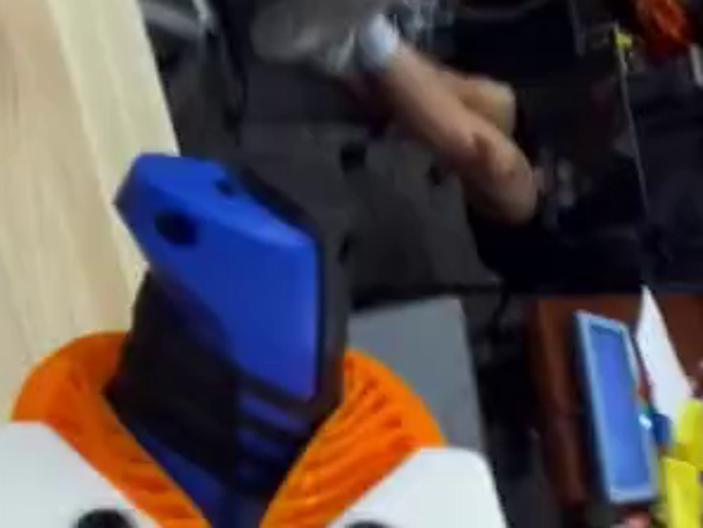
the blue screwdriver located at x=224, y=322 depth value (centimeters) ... 16
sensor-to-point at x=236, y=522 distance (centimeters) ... 16
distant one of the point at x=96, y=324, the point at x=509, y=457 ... point at x=509, y=457
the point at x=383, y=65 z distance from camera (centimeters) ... 156
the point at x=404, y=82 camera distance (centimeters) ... 160
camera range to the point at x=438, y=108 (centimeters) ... 164
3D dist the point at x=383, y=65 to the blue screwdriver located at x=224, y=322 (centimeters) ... 145
